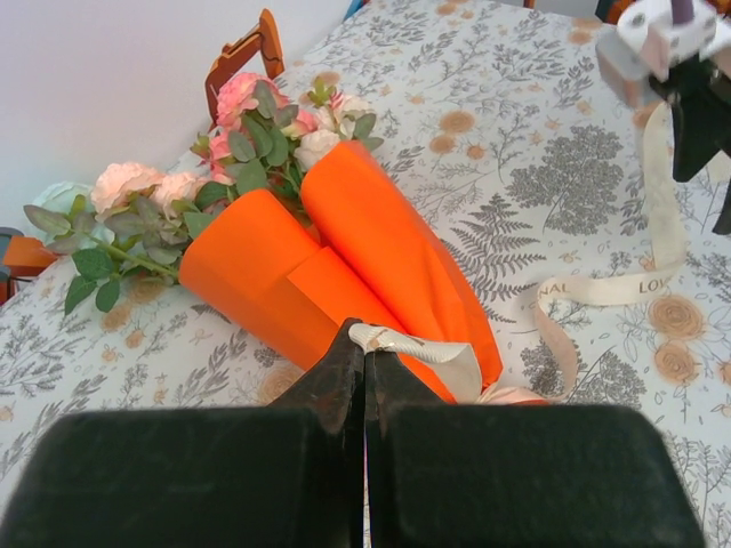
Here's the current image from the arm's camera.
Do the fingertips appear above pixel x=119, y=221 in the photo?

No.

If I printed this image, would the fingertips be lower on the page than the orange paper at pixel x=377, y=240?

Yes.

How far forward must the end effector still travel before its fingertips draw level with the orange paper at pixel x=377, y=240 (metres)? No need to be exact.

0.15 m or so.

